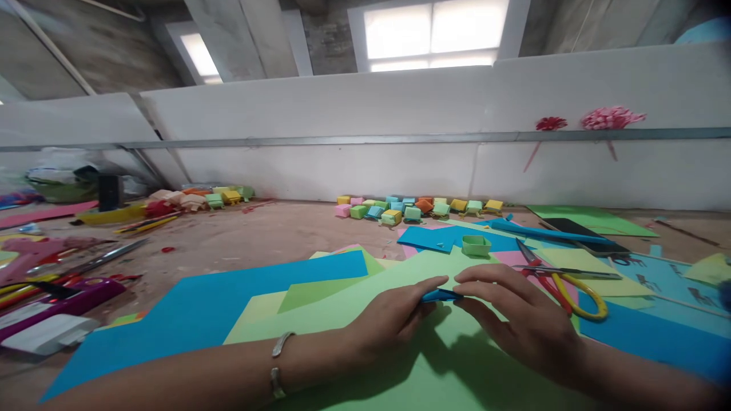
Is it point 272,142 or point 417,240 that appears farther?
point 272,142

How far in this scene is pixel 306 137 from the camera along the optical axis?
62.4 centimetres

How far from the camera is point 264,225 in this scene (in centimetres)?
58.6

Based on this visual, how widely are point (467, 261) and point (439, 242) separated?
0.257 feet

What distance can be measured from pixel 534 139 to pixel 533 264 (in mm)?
416

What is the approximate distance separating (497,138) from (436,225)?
35.2 cm

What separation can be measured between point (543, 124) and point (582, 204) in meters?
0.36

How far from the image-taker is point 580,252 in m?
0.29

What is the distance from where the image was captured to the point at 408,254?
360 millimetres

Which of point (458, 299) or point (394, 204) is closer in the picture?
point (458, 299)

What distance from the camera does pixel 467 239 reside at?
34.8cm

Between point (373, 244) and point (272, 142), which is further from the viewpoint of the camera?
point (272, 142)

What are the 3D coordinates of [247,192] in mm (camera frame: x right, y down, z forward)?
(-466, -72, 827)

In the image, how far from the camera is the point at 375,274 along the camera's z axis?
12.52 inches

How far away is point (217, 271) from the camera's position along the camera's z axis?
1.327 feet

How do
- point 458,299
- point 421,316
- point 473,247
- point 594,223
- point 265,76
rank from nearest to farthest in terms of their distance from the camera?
1. point 458,299
2. point 421,316
3. point 473,247
4. point 594,223
5. point 265,76

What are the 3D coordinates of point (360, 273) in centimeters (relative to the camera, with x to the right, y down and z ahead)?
(-0.7, 16.0, 32.7)

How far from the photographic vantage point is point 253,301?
0.31m

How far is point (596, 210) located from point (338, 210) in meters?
0.78

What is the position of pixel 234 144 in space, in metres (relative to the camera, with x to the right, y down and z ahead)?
(-0.433, -0.273, 0.703)

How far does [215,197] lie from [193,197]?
0.08m

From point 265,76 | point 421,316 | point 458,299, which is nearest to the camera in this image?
point 458,299

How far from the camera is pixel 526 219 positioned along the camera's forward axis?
17.34 inches
